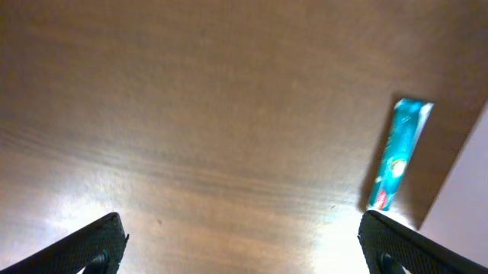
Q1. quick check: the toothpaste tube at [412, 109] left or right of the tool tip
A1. right

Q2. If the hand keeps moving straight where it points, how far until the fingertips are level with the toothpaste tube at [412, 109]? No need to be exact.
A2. 17 centimetres

